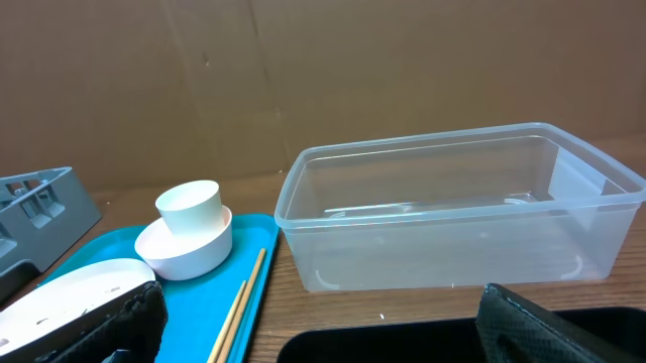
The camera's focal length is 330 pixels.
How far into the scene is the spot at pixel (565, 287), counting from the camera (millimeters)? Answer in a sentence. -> The z-distance from the camera to the spot at pixel (565, 287) is 294 millimeters.
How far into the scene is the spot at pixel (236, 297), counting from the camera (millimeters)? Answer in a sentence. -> The z-distance from the camera to the spot at pixel (236, 297) is 349 millimeters.
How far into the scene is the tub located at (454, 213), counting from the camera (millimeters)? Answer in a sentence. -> The z-distance from the camera to the tub located at (454, 213) is 268 millimeters.
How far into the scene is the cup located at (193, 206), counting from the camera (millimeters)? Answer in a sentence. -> The z-distance from the camera to the cup located at (193, 206) is 372 millimeters.
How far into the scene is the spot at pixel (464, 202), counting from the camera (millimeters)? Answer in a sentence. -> The z-distance from the camera to the spot at pixel (464, 202) is 444 millimeters.
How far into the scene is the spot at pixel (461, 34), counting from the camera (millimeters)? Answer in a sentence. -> The z-distance from the camera to the spot at pixel (461, 34) is 504 millimeters.
